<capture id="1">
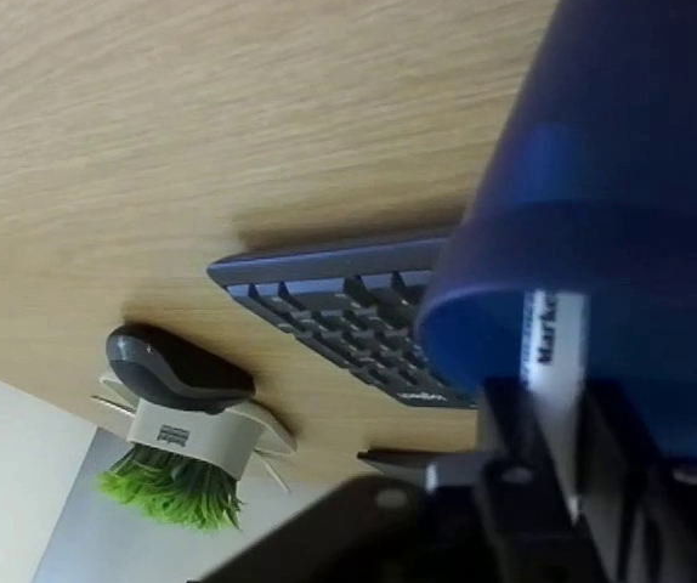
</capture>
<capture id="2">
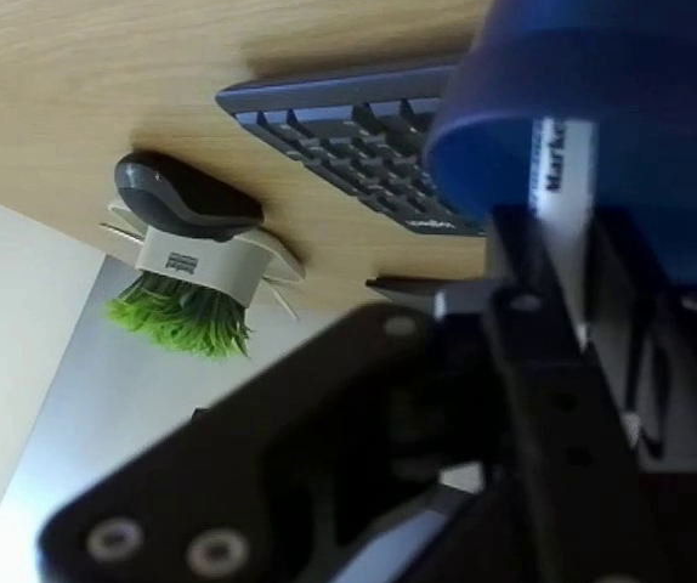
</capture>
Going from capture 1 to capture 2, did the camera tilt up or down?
down
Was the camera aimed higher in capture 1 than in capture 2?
yes
